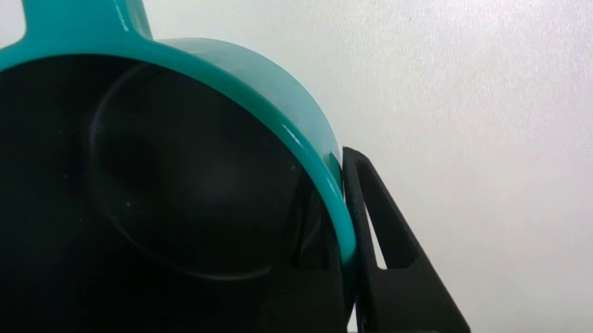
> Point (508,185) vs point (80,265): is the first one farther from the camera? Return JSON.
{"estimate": true}
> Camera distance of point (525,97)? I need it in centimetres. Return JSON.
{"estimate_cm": 16.1}
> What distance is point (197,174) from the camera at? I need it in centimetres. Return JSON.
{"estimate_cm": 11.2}
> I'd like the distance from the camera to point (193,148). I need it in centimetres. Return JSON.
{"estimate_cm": 11.0}
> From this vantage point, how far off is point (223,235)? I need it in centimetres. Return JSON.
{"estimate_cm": 11.7}
